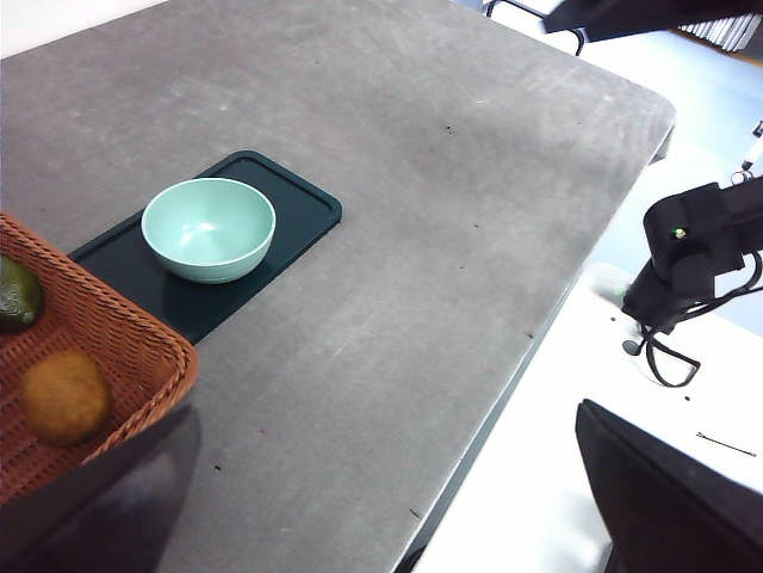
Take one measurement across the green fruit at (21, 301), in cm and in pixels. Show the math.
Physical span ≈ 5.4 cm
Edge pixels: (21, 265), (21, 330)
Apparent span = 330 - 265 = 65 px
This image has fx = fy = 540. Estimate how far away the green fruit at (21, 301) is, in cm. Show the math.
Distance = focal length × physical span / apparent span = 540 × 5.4 / 65 = 44.9 cm
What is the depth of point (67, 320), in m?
0.471
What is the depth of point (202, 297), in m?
0.527
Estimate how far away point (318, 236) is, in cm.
60.2
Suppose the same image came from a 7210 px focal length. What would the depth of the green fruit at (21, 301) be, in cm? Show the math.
Distance = focal length × physical span / apparent span = 7210 × 5.4 / 65 = 599.0 cm
